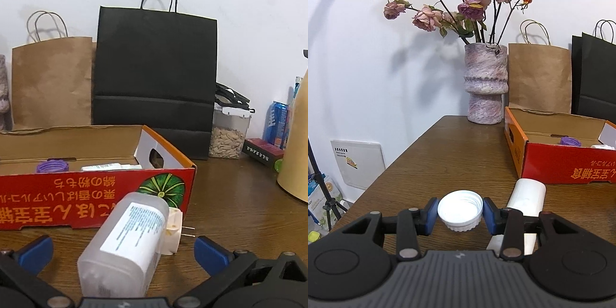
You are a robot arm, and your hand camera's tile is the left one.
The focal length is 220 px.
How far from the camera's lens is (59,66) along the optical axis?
438 millimetres

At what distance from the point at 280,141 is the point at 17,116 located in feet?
2.384

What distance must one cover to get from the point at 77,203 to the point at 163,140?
0.565 feet

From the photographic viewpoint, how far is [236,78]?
1.915 ft

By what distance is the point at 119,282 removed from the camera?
0.359ft

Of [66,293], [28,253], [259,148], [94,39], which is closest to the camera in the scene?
[28,253]

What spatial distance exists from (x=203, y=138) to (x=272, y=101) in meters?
0.332

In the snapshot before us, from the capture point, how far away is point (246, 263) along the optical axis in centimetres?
7.6

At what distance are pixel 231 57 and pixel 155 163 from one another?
0.426 metres

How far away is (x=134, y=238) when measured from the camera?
12.9 cm

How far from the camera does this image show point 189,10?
1.646 feet

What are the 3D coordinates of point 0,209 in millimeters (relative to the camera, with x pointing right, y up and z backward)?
(-159, -53, -184)

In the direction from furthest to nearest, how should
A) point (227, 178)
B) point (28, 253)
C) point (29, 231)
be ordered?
point (227, 178), point (29, 231), point (28, 253)

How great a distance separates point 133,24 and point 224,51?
277 millimetres

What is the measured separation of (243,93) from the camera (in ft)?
1.971

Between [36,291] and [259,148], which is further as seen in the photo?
[259,148]

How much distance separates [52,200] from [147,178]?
9.8cm

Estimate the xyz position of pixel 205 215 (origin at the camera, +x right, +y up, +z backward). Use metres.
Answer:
(0.069, -0.079, -0.279)

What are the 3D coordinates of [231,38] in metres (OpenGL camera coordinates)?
(0.228, 0.335, -0.543)

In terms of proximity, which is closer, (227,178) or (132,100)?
(227,178)

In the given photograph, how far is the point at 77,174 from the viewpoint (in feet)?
0.652

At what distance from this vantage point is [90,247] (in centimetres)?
11.8

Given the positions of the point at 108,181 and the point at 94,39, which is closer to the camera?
the point at 108,181
